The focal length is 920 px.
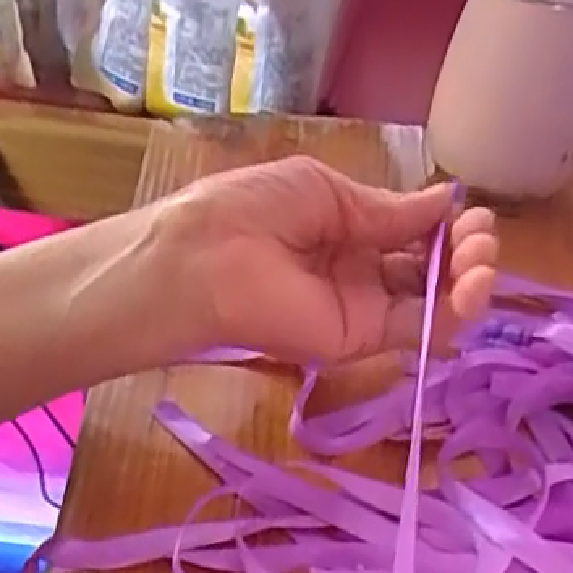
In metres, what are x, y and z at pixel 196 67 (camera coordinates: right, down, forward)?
(-0.054, -0.128, 0.563)

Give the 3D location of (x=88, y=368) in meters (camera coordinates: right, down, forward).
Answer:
(-0.068, 0.028, 0.308)

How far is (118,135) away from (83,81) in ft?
0.242

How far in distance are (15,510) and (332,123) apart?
1.695ft

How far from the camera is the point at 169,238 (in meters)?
0.299

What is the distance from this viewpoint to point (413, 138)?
0.519 metres

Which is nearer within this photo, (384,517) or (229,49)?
(384,517)

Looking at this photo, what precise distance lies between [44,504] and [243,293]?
60.7 centimetres

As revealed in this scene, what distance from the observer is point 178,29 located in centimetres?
55.2

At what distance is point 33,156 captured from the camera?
0.561m

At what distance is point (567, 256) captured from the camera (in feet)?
1.496

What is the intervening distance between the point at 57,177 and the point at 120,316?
0.948 feet

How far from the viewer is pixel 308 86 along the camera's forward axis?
592 mm

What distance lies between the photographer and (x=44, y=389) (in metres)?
0.316

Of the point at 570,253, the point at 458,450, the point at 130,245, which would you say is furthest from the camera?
the point at 570,253

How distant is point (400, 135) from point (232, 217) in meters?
0.246

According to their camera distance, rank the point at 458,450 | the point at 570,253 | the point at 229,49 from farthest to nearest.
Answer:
the point at 229,49 > the point at 570,253 > the point at 458,450

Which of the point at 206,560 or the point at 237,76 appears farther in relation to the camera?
the point at 237,76

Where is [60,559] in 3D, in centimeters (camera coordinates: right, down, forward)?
(-7.7, 9.3, 30.0)

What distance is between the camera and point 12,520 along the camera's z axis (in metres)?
0.847

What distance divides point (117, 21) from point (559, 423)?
0.347 meters

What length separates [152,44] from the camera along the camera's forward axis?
55.9 cm
